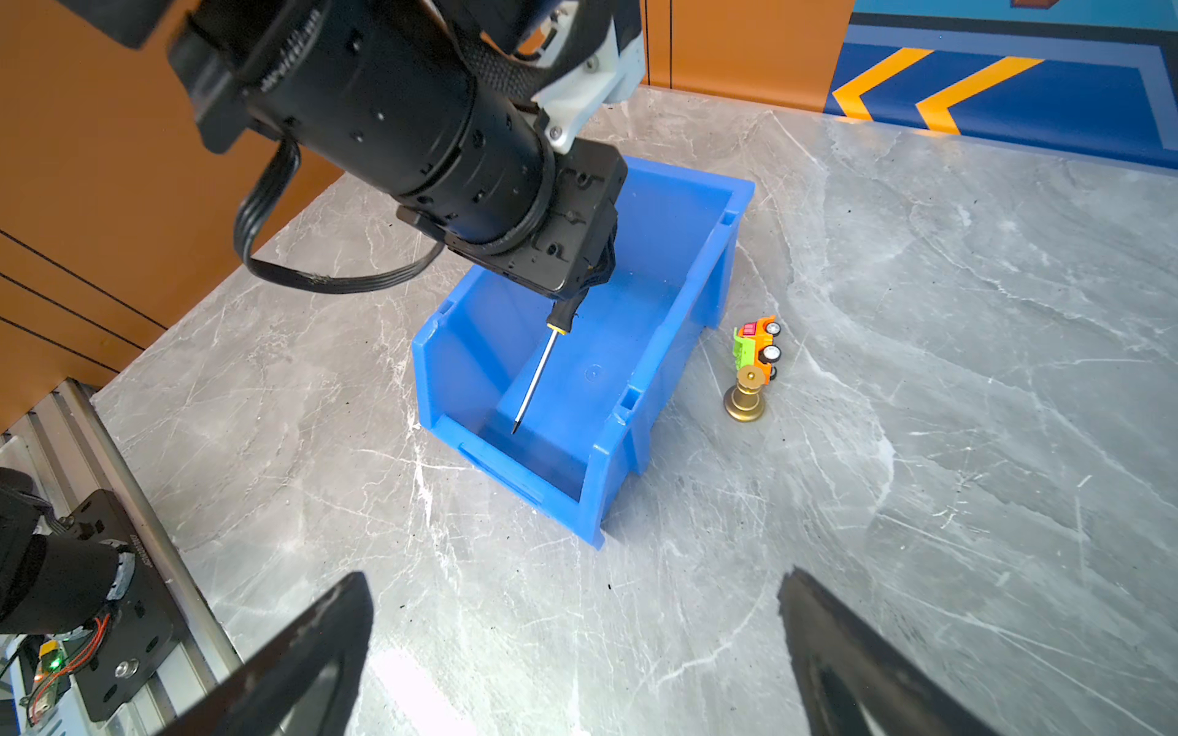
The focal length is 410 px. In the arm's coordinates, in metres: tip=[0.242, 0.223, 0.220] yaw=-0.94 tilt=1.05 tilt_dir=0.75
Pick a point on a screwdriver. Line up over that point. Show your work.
Screwdriver: at (558, 318)
Going straight down, the gripper lands at: (640, 620)
Gap right in the image ≈ -0.032 m
Gap up in the image ≈ 0.162 m
Image right, in the arm's axes = (cos(yaw), sin(yaw)) = (cos(-0.94), sin(-0.94)) = (0.590, -0.808)
Image up, in the arm's axes = (-sin(yaw), cos(yaw)) = (0.808, 0.590)
Move = gap right × image right + gap up × image up = -0.032 × (0.590, -0.808) + 0.162 × (0.808, 0.590) = (0.112, 0.121) m
Target = tip + move = (0.242, 0.223) + (0.112, 0.121) = (0.354, 0.344) m
Distance to move = √(0.112² + 0.121²) = 0.165 m
Lined up before the move (within 0.02 m)? 0.165 ≥ 0.02, so no
